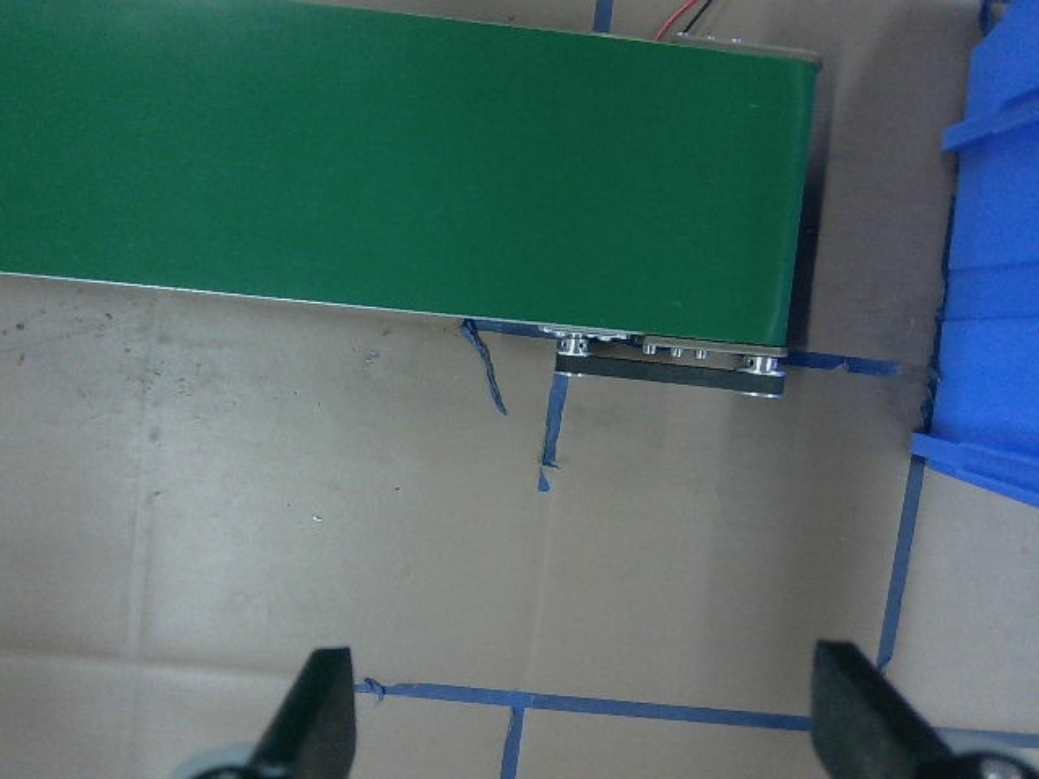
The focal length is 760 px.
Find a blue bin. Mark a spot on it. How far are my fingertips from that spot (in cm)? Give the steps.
Where the fingertips would meet: at (578, 661), depth ≈ 16.0 cm
Blue bin: at (982, 438), depth ≈ 42.4 cm
Ahead = object depth − fingertip depth = 42.4 − 16.0 = 26.4 cm
Right of the fingertips ≈ 24.7 cm
Down from the fingertips ≈ -3.0 cm
Straight-line distance = √(ahead² + right² + down²) = √(26.4² + 24.7² + (-3.0)²) = 36.3 cm
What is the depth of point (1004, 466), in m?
0.395
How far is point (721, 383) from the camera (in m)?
0.410
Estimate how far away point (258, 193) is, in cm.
38.9
